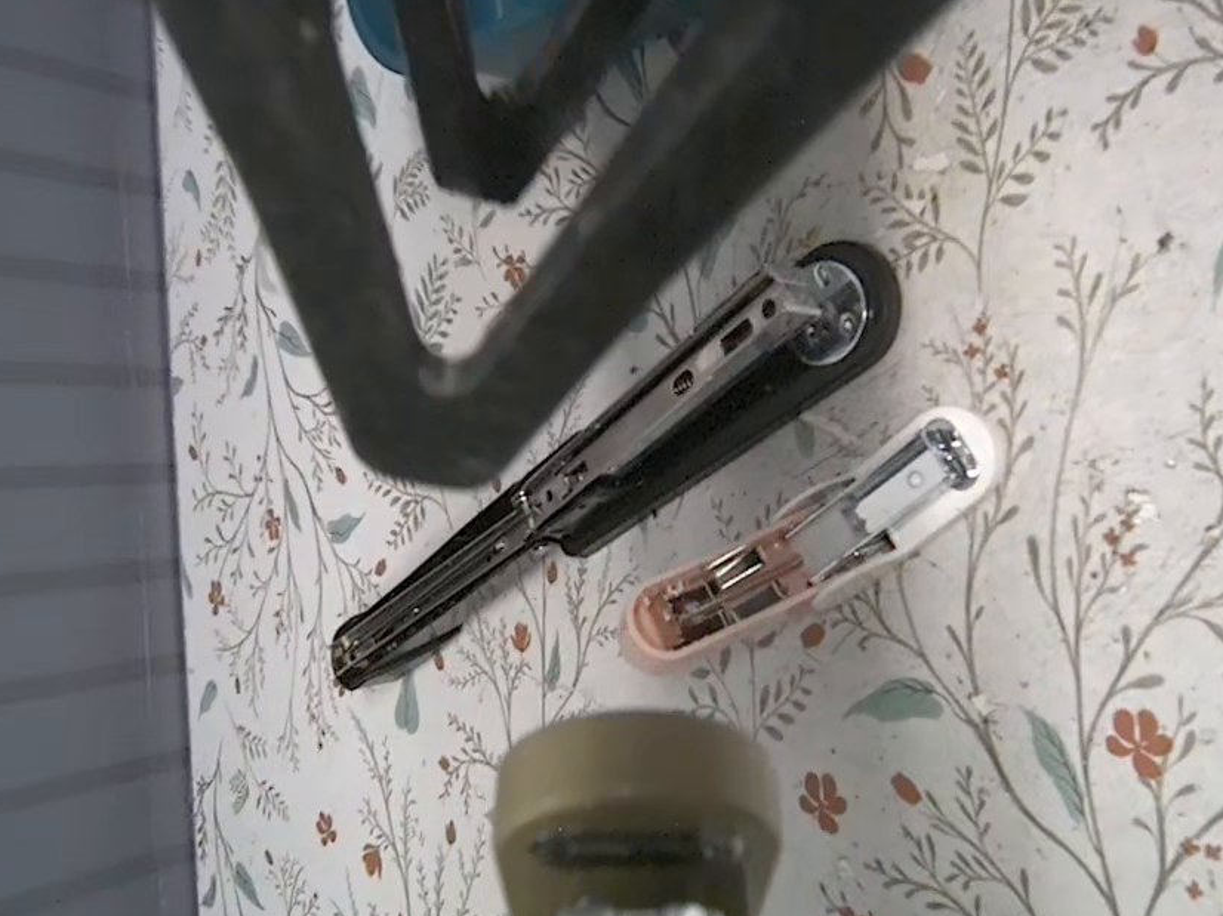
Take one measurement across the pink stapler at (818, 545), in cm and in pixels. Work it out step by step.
Actual span ≈ 11.0 cm
Opposite edges: (640, 658), (997, 433)
Apparent span = √((997 − 640)² + (658 − 433)²) = 422 px
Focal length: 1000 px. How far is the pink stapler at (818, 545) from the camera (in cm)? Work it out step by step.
Distance = focal length × actual span / apparent span = 1000 × 11.0 / 422 = 26.1 cm
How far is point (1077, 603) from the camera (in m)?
0.26
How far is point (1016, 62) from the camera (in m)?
0.26
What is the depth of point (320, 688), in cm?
49.8
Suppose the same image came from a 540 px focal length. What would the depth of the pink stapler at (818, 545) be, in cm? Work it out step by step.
Distance = focal length × actual span / apparent span = 540 × 11.0 / 422 = 14.1 cm
